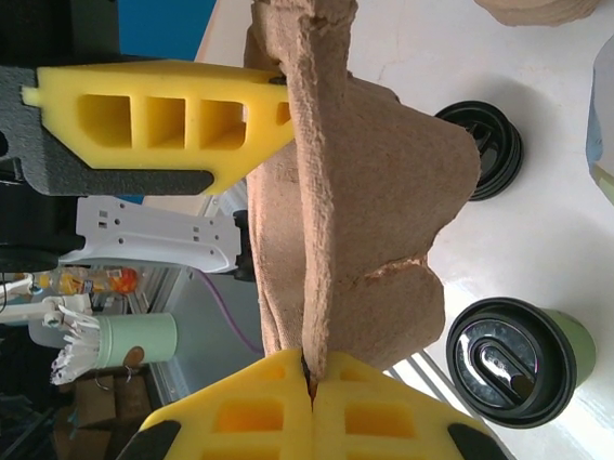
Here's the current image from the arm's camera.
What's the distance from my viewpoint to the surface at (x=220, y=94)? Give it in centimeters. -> 8.7 cm.
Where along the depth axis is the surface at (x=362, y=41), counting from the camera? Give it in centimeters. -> 58.9 cm.
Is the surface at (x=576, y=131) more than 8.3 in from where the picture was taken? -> Yes.
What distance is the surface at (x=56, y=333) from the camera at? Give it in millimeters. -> 1444 mm.
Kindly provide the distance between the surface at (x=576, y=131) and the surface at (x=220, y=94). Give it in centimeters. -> 39.4 cm.
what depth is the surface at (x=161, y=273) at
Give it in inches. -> 40.0 in.
